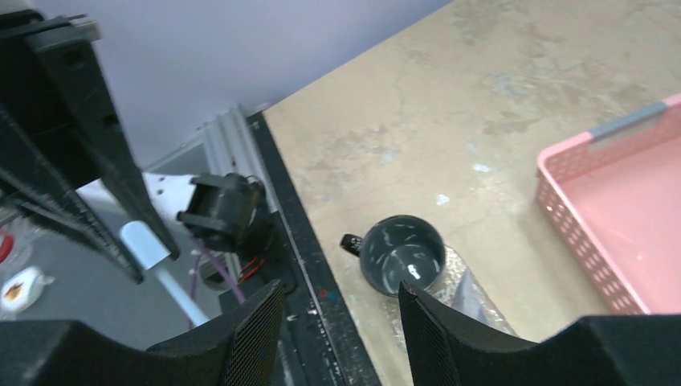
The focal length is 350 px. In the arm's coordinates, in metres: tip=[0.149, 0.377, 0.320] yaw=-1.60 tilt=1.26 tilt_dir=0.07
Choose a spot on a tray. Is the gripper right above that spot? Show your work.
Tray: pixel (609, 189)
Going straight down, the gripper lands at: (420, 352)
Error right in the image ~ 0.247 m
Error up in the image ~ 0.169 m
Image right, in the arm's axes = (cos(yaw), sin(yaw)) = (cos(-1.60), sin(-1.60)) = (-0.029, -1.000)
Image up, in the arm's axes = (-sin(yaw), cos(yaw)) = (1.000, -0.029)
Move = error right * image right + error up * image up = 0.247 * (-0.029, -1.000) + 0.169 * (1.000, -0.029) = (0.162, -0.252) m
Goal = tip + move = (0.149, 0.377) + (0.162, -0.252) = (0.311, 0.125) m
Length of the move = sqrt(0.162**2 + (-0.252)**2) = 0.300 m
Lined up (within 0.02 m)? 0.300 >= 0.02, so no
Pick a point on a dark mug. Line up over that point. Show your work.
Dark mug: pixel (401, 252)
Going straight down, the gripper lands at: (420, 352)
Error right in the image ~ -0.009 m
Error up in the image ~ 0.117 m
Image right, in the arm's axes = (cos(yaw), sin(yaw)) = (cos(-1.60), sin(-1.60)) = (-0.029, -1.000)
Image up, in the arm's axes = (-sin(yaw), cos(yaw)) = (1.000, -0.029)
Move = error right * image right + error up * image up = -0.009 * (-0.029, -1.000) + 0.117 * (1.000, -0.029) = (0.117, 0.006) m
Goal = tip + move = (0.149, 0.377) + (0.117, 0.006) = (0.266, 0.383) m
Length of the move = sqrt(0.117**2 + 0.006**2) = 0.117 m
Lined up before the move (within 0.02 m)? 0.117 >= 0.02, so no
